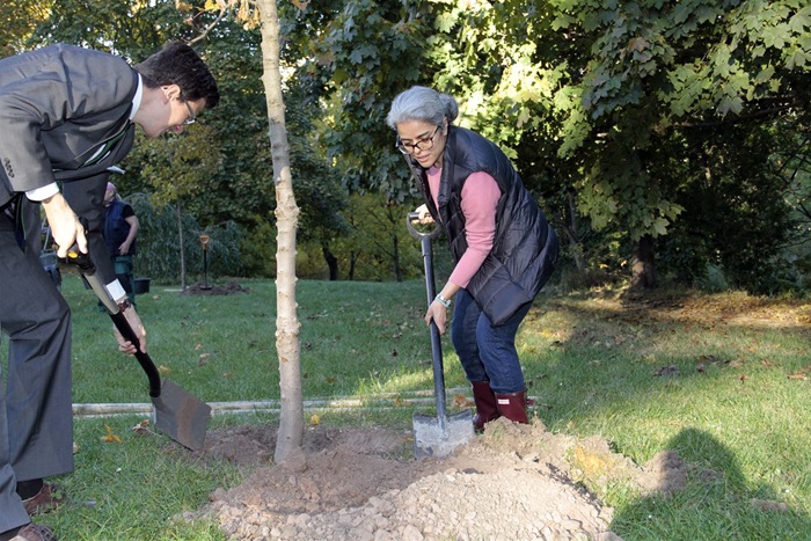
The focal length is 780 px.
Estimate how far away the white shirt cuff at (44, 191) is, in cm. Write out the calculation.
Edge pixels: (27, 198), (59, 187)
Real size ~ 11.0 cm
Size in pixels = sqrt((59 - 27)**2 + (198 - 187)**2) = 34 px
Depth = focal length * real size / size in pixels = 780 * 11.0 / 34 = 252.4 cm
